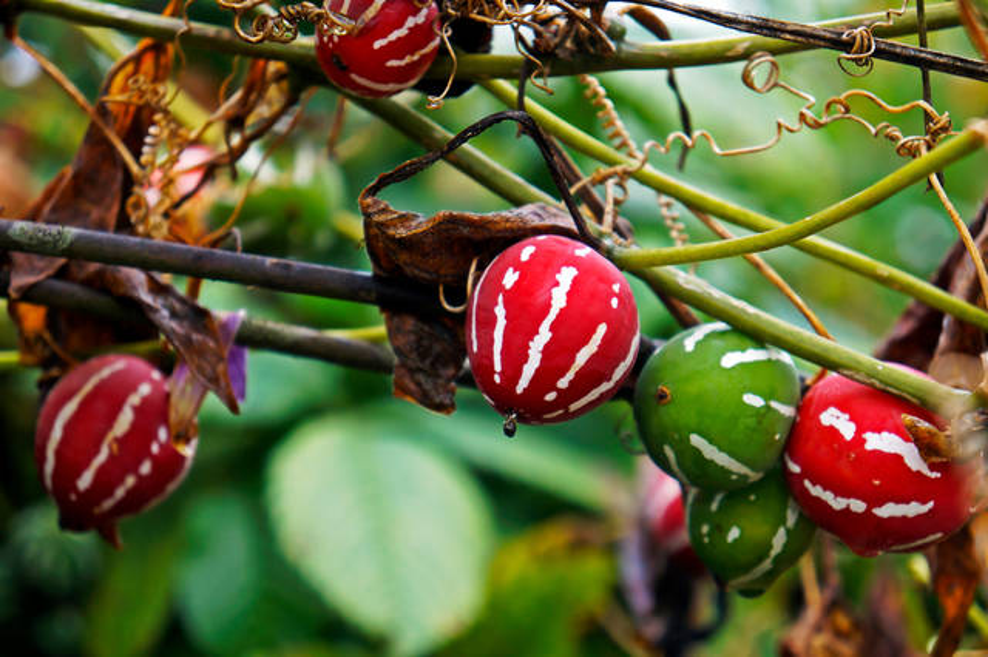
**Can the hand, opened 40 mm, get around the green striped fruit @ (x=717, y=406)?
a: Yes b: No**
a

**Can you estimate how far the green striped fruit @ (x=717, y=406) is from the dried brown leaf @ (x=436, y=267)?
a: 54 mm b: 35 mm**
b

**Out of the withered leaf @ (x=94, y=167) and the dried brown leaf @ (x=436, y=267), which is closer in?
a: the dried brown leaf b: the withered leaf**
a

